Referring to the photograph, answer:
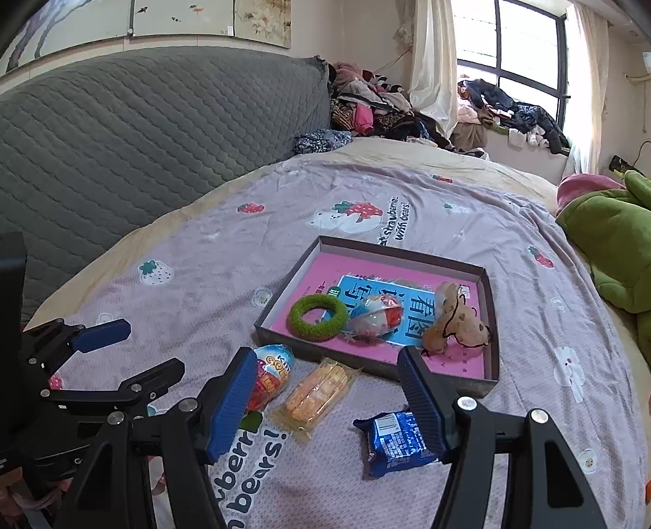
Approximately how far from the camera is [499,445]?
5.7cm

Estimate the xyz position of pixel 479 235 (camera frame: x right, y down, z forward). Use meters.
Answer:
(0.345, -0.070, 0.528)

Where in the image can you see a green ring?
(318, 318)

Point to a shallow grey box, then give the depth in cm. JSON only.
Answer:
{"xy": [289, 304], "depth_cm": 37.9}

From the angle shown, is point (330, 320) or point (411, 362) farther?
point (330, 320)

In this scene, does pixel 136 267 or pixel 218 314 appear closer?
pixel 218 314

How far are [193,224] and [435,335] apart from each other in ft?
1.875

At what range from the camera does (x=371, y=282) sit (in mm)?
416

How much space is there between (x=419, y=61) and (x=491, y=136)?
100.7 cm

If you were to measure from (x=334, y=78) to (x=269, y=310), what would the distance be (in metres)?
1.900

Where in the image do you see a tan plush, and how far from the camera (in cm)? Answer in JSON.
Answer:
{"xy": [456, 323], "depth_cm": 27.1}

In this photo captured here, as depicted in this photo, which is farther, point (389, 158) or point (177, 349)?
point (389, 158)

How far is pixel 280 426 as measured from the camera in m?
0.231

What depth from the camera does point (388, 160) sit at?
1.085m

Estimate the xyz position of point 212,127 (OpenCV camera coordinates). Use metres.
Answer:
(-0.403, -0.496, 0.802)

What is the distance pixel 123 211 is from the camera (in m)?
0.559

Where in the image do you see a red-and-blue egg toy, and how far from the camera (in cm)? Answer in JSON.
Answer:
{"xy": [271, 376], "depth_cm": 24.1}

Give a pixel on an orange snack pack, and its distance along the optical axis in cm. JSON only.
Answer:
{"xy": [319, 391], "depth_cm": 24.3}

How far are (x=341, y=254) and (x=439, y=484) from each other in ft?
1.263

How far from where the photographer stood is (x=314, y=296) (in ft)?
1.214

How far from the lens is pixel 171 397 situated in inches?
9.51

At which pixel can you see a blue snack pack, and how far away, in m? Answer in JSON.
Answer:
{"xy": [395, 443], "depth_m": 0.191}

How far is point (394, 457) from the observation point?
17.6 centimetres
